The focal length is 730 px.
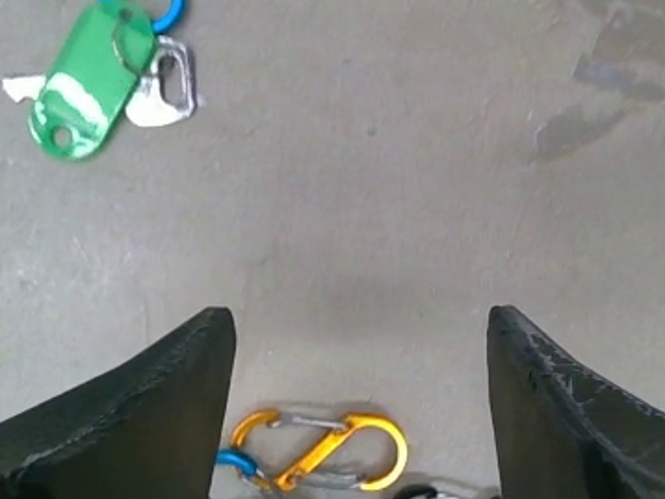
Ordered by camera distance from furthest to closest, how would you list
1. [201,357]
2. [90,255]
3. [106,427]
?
[90,255] → [201,357] → [106,427]

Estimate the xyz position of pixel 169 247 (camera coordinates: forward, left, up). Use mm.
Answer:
(214, 47, 1)

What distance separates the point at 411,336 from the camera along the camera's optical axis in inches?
8.66

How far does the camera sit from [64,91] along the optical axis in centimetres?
20.6

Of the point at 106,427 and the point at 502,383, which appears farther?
the point at 502,383

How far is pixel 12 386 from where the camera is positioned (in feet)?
0.694

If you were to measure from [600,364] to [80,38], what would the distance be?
183 mm

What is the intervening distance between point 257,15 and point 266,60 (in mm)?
14

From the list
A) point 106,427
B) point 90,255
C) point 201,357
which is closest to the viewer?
point 106,427

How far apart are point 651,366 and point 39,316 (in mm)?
186

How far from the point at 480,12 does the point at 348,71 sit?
47 mm

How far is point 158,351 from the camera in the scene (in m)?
0.118

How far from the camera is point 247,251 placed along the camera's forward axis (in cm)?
21.6

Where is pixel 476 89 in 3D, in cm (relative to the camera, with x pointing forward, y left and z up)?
(22.1, -4.5, 5.0)

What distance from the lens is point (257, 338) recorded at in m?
0.216

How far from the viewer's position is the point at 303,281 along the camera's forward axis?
217 mm

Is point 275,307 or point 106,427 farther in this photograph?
point 275,307

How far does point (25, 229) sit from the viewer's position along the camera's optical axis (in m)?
0.211

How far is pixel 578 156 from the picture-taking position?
8.80 inches

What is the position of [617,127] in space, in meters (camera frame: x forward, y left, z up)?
(0.224, -0.092, 0.040)

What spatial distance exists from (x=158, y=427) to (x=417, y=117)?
142mm

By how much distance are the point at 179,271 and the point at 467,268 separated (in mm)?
86
